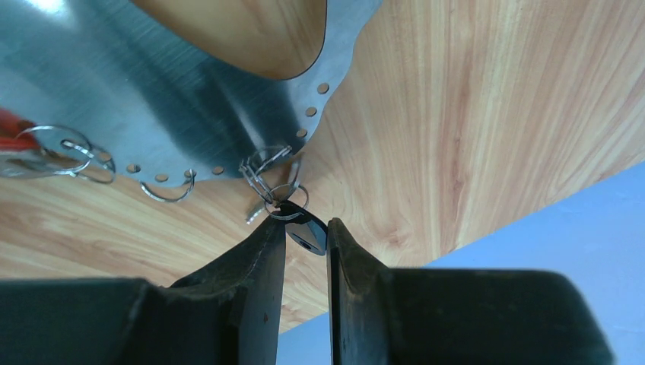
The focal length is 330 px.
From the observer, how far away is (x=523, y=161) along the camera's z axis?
236 millimetres

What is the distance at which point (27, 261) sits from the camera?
0.468ft

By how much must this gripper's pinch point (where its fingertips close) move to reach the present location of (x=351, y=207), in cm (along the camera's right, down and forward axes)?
(2.6, -0.1, 5.3)

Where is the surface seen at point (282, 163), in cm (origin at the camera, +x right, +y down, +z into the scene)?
(-1.7, -0.8, 15.0)

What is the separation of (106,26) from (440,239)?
29.0 centimetres

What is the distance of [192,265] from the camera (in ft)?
0.626

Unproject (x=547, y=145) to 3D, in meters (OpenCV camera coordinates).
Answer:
(0.161, -0.025, 0.229)

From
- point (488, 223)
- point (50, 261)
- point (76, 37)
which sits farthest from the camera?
point (488, 223)

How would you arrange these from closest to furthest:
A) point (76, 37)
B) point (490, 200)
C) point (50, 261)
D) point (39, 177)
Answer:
point (76, 37) → point (39, 177) → point (50, 261) → point (490, 200)

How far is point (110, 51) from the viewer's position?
0.087 meters

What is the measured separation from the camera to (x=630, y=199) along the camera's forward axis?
37.2 cm

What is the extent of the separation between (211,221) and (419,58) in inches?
4.79

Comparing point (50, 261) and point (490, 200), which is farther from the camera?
point (490, 200)

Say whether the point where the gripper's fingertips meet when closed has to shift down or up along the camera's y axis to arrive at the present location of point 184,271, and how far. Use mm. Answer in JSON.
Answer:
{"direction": "down", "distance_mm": 36}

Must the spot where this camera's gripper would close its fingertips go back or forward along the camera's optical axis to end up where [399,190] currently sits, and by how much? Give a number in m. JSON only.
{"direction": "forward", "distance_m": 0.056}

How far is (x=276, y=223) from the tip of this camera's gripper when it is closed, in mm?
23

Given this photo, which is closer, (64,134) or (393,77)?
(64,134)

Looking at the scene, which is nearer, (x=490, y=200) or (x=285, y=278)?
(x=285, y=278)

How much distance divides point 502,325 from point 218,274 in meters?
0.065

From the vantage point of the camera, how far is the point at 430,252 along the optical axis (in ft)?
1.060

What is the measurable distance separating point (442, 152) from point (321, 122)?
8.7 centimetres

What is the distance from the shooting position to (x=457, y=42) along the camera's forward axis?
0.129 metres

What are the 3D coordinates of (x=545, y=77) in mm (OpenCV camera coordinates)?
(116, -53, 166)

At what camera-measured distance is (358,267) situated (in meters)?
0.085

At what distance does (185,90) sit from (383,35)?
7.0 centimetres

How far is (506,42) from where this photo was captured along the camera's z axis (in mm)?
138

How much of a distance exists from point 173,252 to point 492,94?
0.184 m
